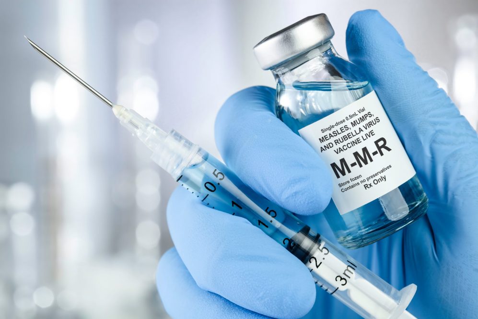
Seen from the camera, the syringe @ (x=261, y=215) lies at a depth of 18.6 cm.
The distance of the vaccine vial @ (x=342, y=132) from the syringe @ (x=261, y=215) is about 3.1 cm.
